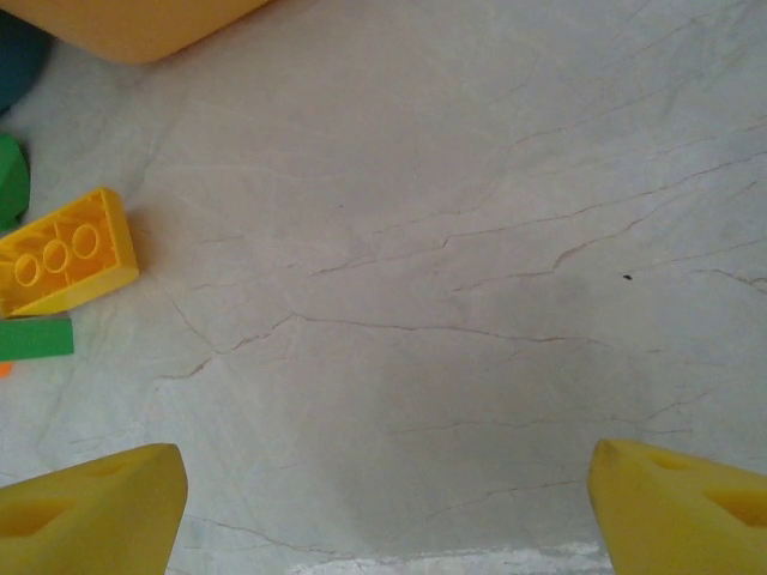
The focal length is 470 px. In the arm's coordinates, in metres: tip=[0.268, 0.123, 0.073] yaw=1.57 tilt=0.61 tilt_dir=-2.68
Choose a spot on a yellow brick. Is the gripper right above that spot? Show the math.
Yellow brick: at (65, 253)
Spot straight below the gripper: (442, 411)
Error right in the image ~ -0.142 m
Error up in the image ~ 0.057 m
Image right, in the arm's axes = (cos(yaw), sin(yaw)) = (cos(1.57), sin(1.57)) = (0.001, 1.000)
Image up, in the arm's axes = (-sin(yaw), cos(yaw)) = (-1.000, 0.001)
Move = error right * image right + error up * image up = -0.142 * (0.001, 1.000) + 0.057 * (-1.000, 0.001) = (-0.057, -0.142) m
Target = tip + move = (0.268, 0.123) + (-0.057, -0.142) = (0.211, -0.019) m
Distance to move = sqrt((-0.057)**2 + (-0.142)**2) = 0.153 m
Lined up (within 0.02 m)? 0.153 >= 0.02, so no
